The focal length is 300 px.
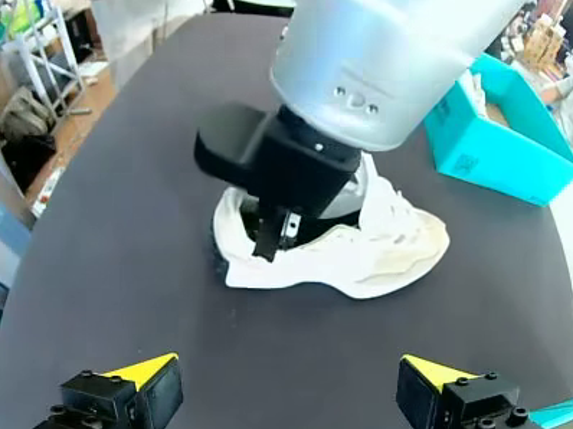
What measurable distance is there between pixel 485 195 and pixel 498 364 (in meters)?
0.308

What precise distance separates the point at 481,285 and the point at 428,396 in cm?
39.1

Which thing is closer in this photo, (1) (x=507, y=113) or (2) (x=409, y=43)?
(2) (x=409, y=43)

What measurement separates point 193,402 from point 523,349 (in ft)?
1.535

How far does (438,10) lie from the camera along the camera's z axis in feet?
0.309

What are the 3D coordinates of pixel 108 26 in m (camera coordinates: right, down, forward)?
(-0.575, -0.638, 0.728)

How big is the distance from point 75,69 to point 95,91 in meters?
0.262

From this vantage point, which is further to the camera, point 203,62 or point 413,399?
point 203,62

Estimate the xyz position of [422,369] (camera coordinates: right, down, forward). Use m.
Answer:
(0.047, 0.052, 0.086)

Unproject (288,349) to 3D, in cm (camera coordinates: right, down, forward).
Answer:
(0.2, 14.8, 31.2)

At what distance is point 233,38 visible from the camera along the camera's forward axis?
699 millimetres

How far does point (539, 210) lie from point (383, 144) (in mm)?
583

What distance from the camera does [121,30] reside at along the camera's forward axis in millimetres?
755

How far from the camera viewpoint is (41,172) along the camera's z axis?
135.3 cm

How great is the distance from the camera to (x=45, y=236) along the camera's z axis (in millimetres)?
353

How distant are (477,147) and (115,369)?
0.603 metres

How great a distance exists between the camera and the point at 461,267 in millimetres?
389

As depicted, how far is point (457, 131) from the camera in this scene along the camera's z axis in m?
0.431

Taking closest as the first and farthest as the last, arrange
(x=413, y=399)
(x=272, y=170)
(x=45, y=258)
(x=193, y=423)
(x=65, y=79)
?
(x=413, y=399) → (x=272, y=170) → (x=193, y=423) → (x=45, y=258) → (x=65, y=79)

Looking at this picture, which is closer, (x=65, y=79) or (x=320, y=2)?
(x=320, y=2)

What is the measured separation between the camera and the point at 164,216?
0.389m

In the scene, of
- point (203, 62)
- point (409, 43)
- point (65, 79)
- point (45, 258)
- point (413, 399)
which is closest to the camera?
point (413, 399)

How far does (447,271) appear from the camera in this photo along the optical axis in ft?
1.258
